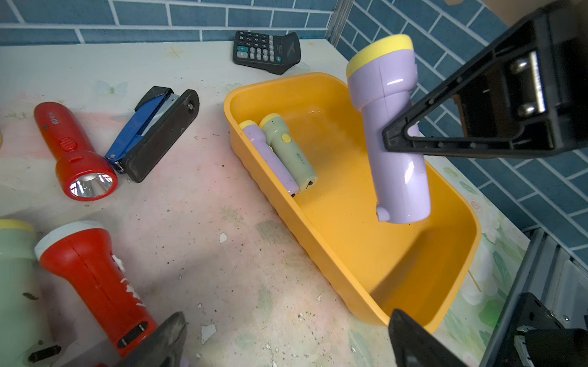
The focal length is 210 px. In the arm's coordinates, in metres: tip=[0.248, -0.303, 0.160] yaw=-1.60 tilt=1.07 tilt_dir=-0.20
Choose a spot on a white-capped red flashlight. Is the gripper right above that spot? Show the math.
White-capped red flashlight: pixel (92, 273)
Going straight down, the gripper lands at: (244, 328)
Gap right in the image ≈ -0.137 m
Gap up in the image ≈ 0.035 m
Image right, in the arm's axes = (cos(yaw), sin(yaw)) = (cos(-1.60), sin(-1.60)) = (-0.029, -1.000)
Image up, in the arm's axes = (-sin(yaw), cos(yaw)) = (1.000, -0.029)
Move = gap right × image right + gap up × image up = -0.137 × (-0.029, -1.000) + 0.035 × (1.000, -0.029) = (0.039, 0.136) m
New position = tip + move = (0.248, -0.303) + (0.039, 0.136) = (0.287, -0.167) m
Distance to move = √(0.039² + 0.136²) = 0.141 m
Lined up (within 0.02 m)? 0.141 ≥ 0.02, so no
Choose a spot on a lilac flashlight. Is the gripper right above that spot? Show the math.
Lilac flashlight: pixel (396, 177)
Going straight down, the gripper lands at: (244, 328)
Gap right in the image ≈ 0.082 m
Gap up in the image ≈ 0.084 m
Image right, in the arm's axes = (cos(yaw), sin(yaw)) = (cos(-1.60), sin(-1.60)) = (-0.029, -1.000)
Image up, in the arm's axes = (-sin(yaw), cos(yaw)) = (1.000, -0.029)
Move = gap right × image right + gap up × image up = 0.082 × (-0.029, -1.000) + 0.084 × (1.000, -0.029) = (0.082, -0.084) m
New position = tip + move = (0.248, -0.303) + (0.082, -0.084) = (0.330, -0.387) m
Distance to move = √(0.082² + (-0.084)²) = 0.117 m
Lined up (within 0.02 m)? 0.117 ≥ 0.02, so no
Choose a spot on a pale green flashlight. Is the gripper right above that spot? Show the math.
Pale green flashlight: pixel (292, 155)
Going straight down, the gripper lands at: (244, 328)
Gap right in the image ≈ 0.041 m
Gap up in the image ≈ 0.199 m
Image right, in the arm's axes = (cos(yaw), sin(yaw)) = (cos(-1.60), sin(-1.60)) = (-0.029, -1.000)
Image up, in the arm's axes = (-sin(yaw), cos(yaw)) = (1.000, -0.029)
Move = gap right × image right + gap up × image up = 0.041 × (-0.029, -1.000) + 0.199 × (1.000, -0.029) = (0.198, -0.047) m
New position = tip + move = (0.248, -0.303) + (0.198, -0.047) = (0.446, -0.350) m
Distance to move = √(0.198² + (-0.047)²) = 0.204 m
Lined up (within 0.02 m)? 0.204 ≥ 0.02, so no
